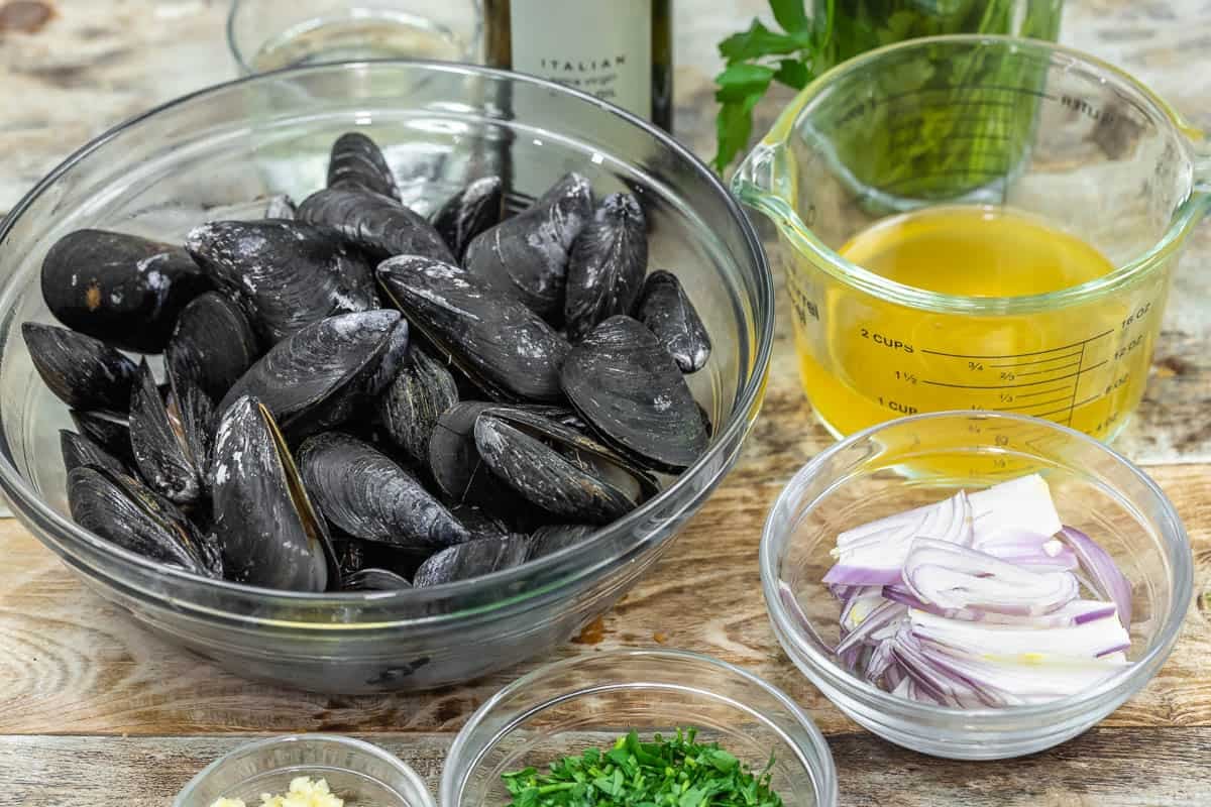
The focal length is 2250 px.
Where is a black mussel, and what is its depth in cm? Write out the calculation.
Location: (265, 507)
Endpoints: (229, 408), (297, 589)
Apparent size = √((297 - 229)² + (589 - 408)²) = 193 px
Real size ≈ 5.5 cm
Distance from the camera = focal length · real size / apparent size = 2250 · 5.5 / 193 = 64.1 cm
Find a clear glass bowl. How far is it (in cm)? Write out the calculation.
Location: (934, 477)
Endpoints: (761, 557), (1193, 568)
Apparent size = √((1193 - 761)² + (568 - 557)²) = 432 px
Real size ≈ 13.6 cm
Distance from the camera = focal length · real size / apparent size = 2250 · 13.6 / 432 = 70.8 cm
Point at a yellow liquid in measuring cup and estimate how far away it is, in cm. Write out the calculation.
Location: (971, 347)
Endpoints: (800, 322), (1149, 333)
Apparent size = √((1149 - 800)² + (333 - 322)²) = 349 px
Real size ≈ 11.5 cm
Distance from the camera = focal length · real size / apparent size = 2250 · 11.5 / 349 = 74.1 cm
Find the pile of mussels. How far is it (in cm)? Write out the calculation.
Location: (371, 380)
Endpoints: (57, 394), (706, 356)
Apparent size = √((706 - 57)² + (394 - 356)²) = 650 px
Real size ≈ 19.8 cm
Distance from the camera = focal length · real size / apparent size = 2250 · 19.8 / 650 = 68.5 cm
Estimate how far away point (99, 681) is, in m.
0.698
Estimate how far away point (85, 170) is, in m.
0.762
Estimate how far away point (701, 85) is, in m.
0.934
